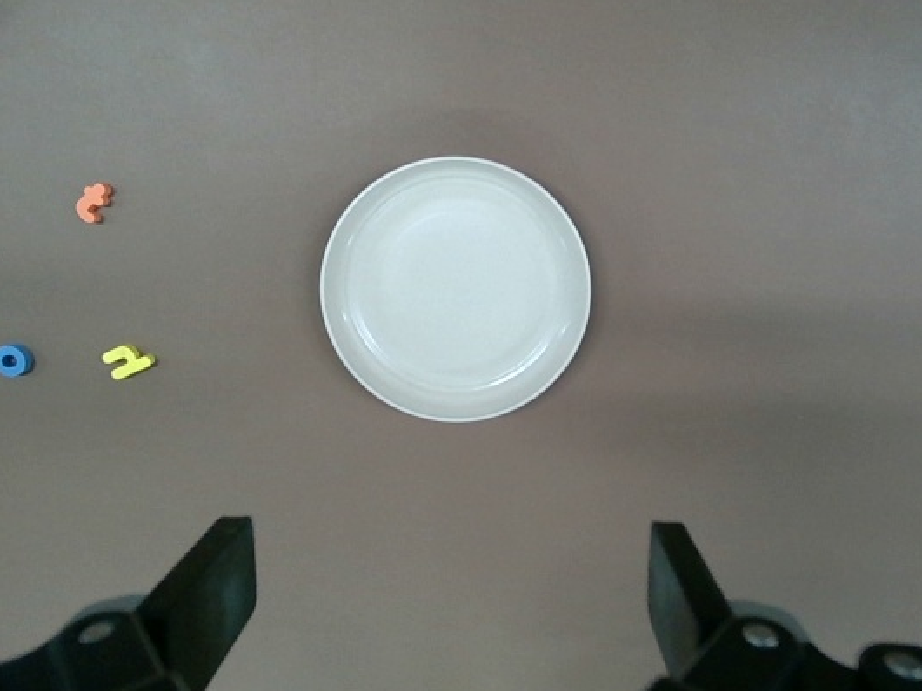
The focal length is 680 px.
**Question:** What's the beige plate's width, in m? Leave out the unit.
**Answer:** 0.200

